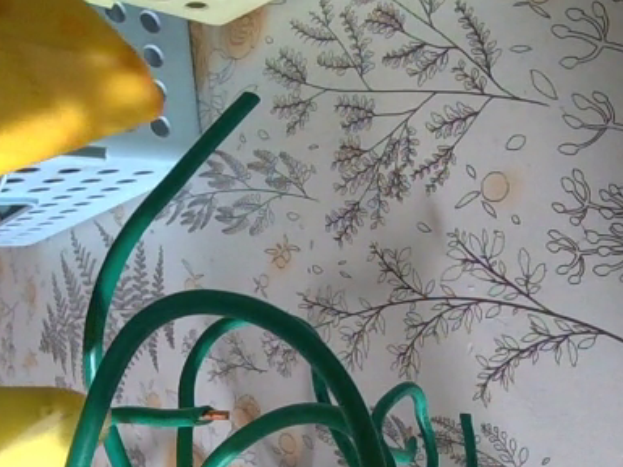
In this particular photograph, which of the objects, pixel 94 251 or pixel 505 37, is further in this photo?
pixel 94 251

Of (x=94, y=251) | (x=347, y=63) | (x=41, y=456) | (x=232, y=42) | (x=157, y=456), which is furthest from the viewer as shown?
(x=94, y=251)

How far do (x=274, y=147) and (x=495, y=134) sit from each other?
98mm

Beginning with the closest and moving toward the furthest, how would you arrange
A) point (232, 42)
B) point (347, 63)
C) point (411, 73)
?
point (411, 73)
point (347, 63)
point (232, 42)

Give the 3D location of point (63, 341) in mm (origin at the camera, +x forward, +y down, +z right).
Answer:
(387, 65, -146)

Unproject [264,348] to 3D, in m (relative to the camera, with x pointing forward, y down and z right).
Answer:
(0.254, 0.046, -0.018)

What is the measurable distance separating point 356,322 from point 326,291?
0.060 feet

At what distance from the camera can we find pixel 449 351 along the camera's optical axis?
19.1 cm

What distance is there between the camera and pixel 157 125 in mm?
269

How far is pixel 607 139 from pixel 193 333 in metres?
0.198

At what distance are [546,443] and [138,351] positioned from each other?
0.218 metres

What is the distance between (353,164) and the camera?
8.67 inches

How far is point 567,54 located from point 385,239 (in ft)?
0.263

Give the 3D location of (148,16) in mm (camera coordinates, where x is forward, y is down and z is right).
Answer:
(270, -88, -66)

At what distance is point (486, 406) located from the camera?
0.592ft

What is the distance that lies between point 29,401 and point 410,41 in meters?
0.161

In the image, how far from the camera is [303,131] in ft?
0.784

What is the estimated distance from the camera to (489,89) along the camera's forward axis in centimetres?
18.2

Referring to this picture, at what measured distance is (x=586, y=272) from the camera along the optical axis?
0.159 m

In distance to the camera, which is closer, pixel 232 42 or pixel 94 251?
pixel 232 42

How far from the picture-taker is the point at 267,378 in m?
0.252

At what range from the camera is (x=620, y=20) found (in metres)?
0.155

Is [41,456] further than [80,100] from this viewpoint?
No
